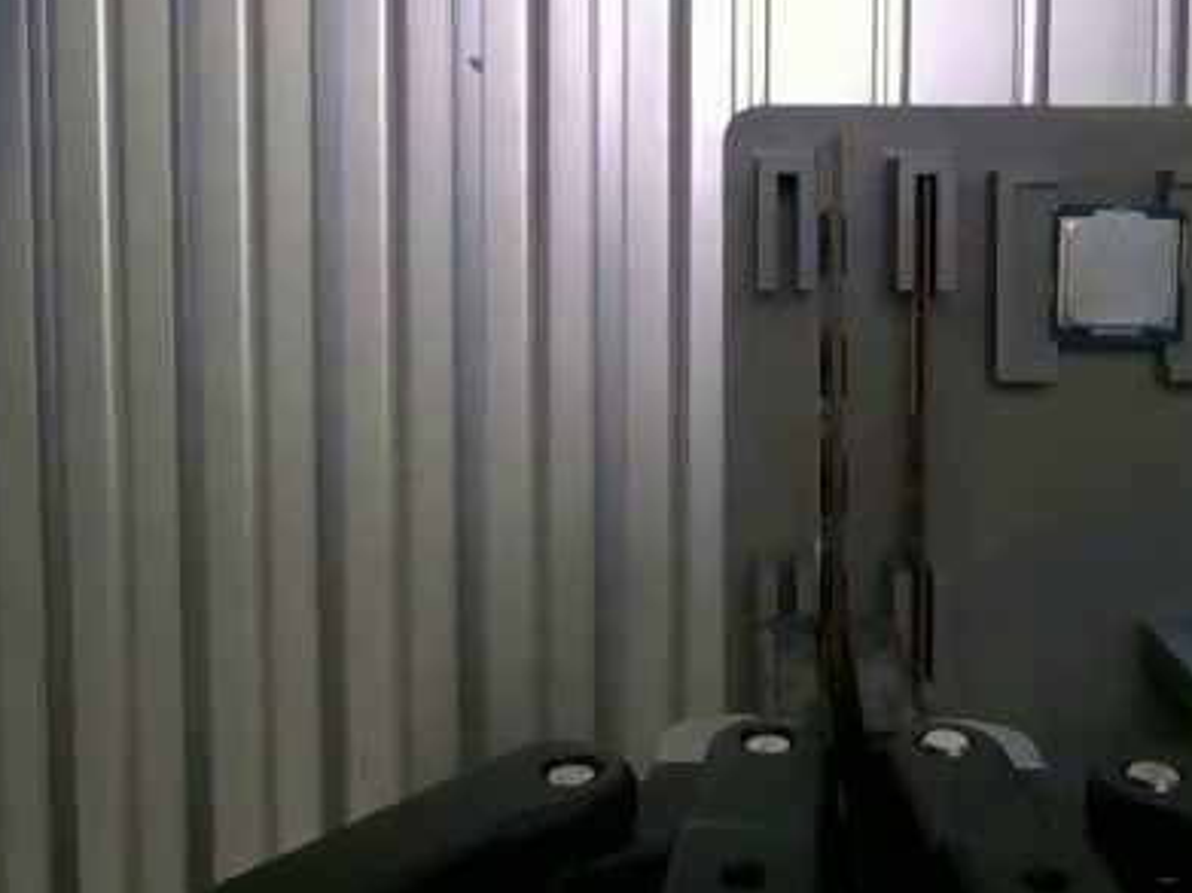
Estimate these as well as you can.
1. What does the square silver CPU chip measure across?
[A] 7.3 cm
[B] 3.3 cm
[B]
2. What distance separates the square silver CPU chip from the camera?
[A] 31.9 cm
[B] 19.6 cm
[A]
